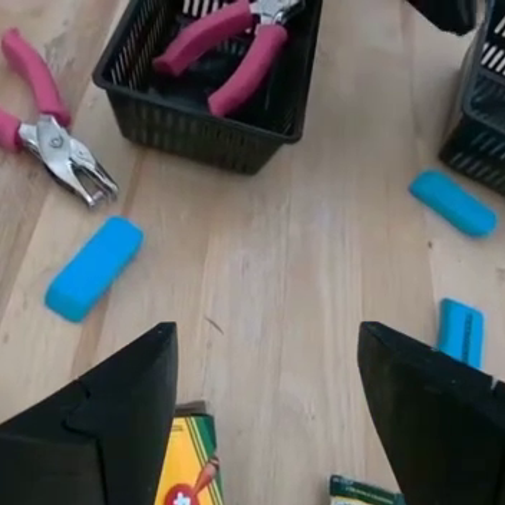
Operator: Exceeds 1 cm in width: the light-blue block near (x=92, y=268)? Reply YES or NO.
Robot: YES
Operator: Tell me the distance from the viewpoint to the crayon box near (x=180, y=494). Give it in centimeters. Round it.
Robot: 19 cm
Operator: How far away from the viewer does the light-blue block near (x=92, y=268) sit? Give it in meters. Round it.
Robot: 0.23 m
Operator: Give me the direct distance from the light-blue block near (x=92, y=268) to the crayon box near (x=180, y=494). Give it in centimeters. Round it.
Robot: 11 cm
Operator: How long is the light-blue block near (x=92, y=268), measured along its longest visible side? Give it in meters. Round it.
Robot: 0.06 m
